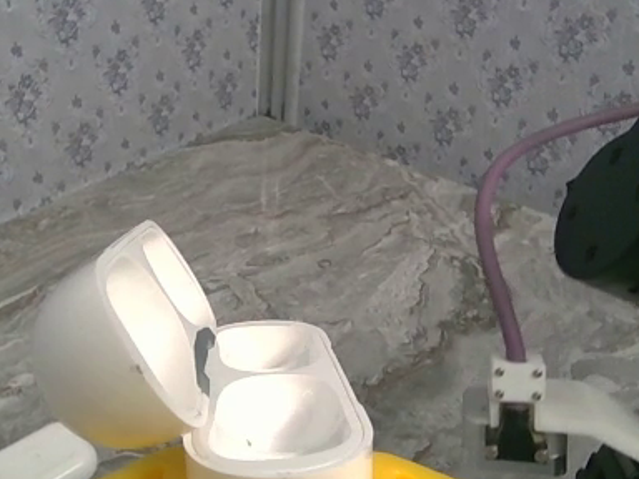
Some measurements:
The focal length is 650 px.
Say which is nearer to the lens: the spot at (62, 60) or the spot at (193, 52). the spot at (62, 60)
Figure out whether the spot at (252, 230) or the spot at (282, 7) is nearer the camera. the spot at (252, 230)
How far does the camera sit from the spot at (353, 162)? approx. 77.8 cm
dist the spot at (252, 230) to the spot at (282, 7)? approx. 37.8 cm
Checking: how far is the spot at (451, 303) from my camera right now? approx. 55.6 cm
